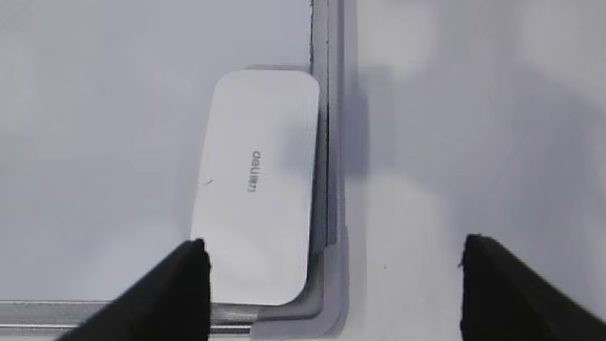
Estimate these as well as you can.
The white eraser sits 16.4 cm from the gripper's fingertips.
